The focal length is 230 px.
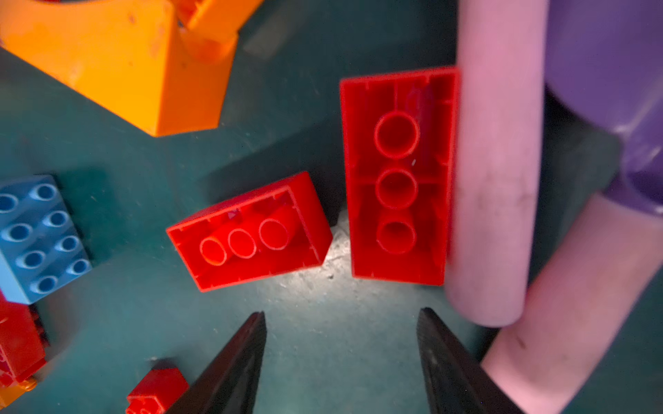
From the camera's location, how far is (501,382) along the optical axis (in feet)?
0.297

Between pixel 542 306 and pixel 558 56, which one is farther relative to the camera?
pixel 542 306

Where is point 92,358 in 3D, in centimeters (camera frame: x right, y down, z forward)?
(-20.6, 13.4, 20.0)

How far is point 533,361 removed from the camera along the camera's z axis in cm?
7.9

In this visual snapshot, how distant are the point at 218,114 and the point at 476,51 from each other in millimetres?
96

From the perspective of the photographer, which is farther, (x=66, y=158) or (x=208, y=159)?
(x=66, y=158)

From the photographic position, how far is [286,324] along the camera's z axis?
135 mm

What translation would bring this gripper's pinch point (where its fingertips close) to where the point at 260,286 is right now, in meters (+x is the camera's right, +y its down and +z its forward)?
(-0.039, -0.001, 0.036)

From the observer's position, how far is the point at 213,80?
0.090 meters

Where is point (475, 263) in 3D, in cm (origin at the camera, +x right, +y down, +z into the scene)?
(4.6, 2.1, 7.4)

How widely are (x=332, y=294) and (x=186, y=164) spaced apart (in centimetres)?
9.6

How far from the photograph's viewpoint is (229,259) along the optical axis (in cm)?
10.7

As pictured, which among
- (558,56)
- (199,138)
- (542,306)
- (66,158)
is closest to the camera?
(558,56)

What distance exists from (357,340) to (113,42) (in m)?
0.155

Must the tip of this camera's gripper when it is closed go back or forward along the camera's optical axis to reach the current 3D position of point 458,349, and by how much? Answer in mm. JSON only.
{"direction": "back", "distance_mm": 23}

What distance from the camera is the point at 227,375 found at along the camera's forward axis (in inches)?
2.52

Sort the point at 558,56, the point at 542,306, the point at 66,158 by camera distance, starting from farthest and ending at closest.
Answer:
1. the point at 66,158
2. the point at 542,306
3. the point at 558,56

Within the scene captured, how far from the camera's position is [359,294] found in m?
0.117

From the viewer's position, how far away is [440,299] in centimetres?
10.8

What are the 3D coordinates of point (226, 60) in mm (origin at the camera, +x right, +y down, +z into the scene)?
(-41, -49, 91)

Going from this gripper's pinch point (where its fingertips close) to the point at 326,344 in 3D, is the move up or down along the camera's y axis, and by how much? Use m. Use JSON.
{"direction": "down", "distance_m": 0.031}

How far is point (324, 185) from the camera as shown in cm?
10.3

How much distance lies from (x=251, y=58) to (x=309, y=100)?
28 mm

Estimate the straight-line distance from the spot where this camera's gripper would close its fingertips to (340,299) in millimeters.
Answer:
27

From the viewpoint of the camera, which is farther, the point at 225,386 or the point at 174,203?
the point at 174,203

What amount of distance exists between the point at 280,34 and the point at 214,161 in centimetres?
6.1

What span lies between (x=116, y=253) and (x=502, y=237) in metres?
0.207
